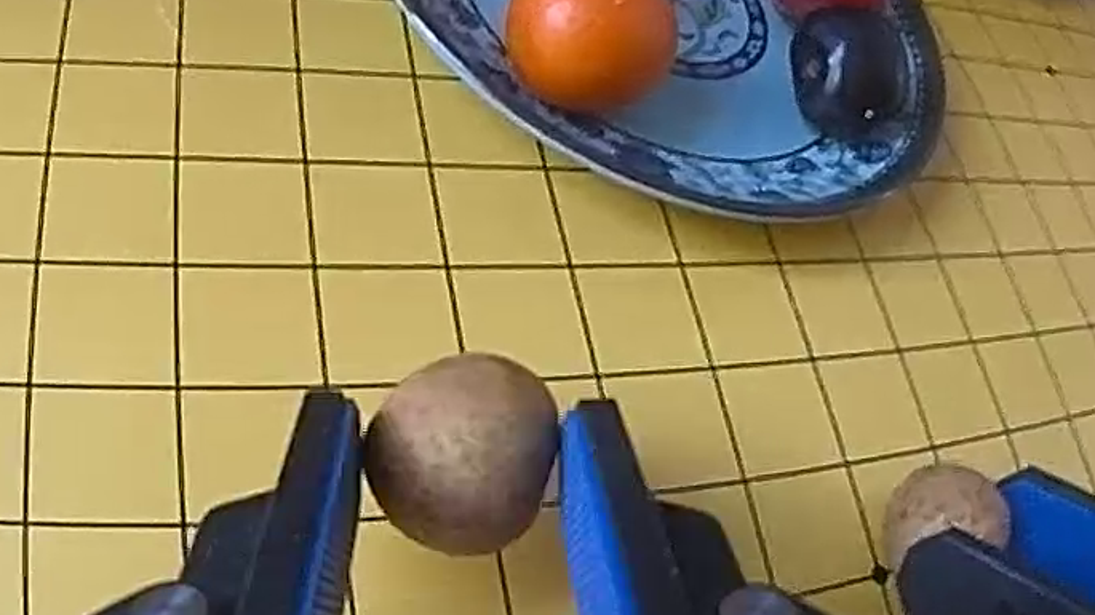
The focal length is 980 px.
the brown round fruit seen at column 469, row 433 width: 23 mm
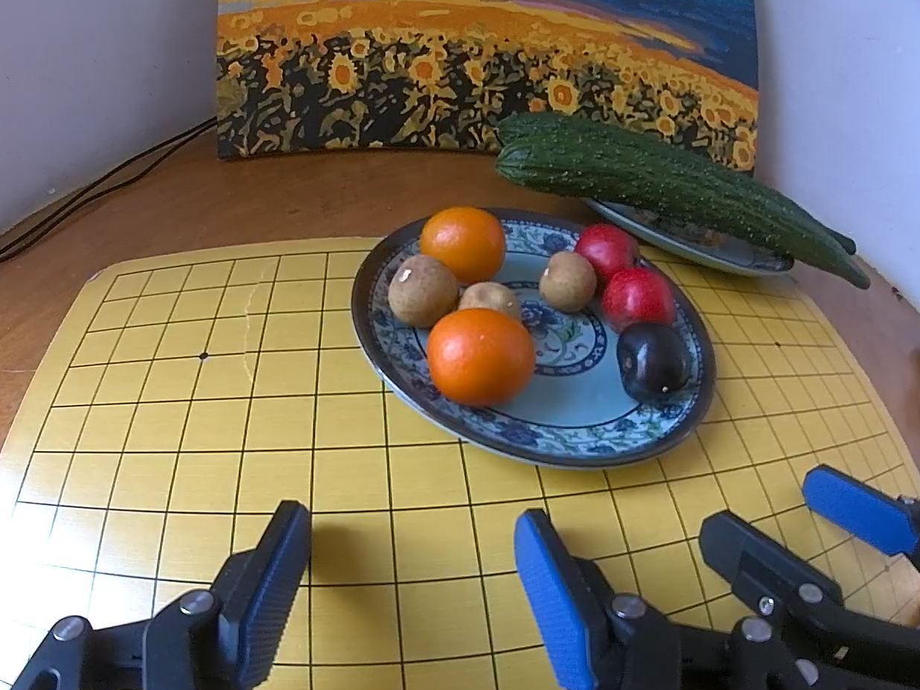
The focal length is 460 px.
the orange seen at column 480, row 355 width: 33 mm
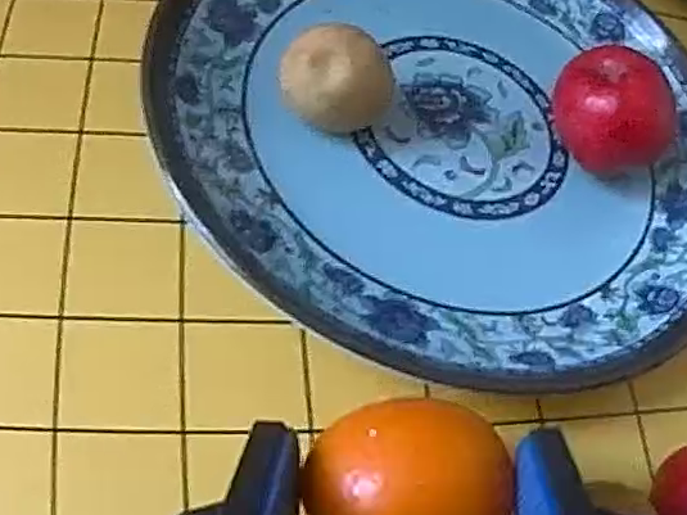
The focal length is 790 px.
the small brown nut-like fruit seen at column 337, row 77 width: 24 mm
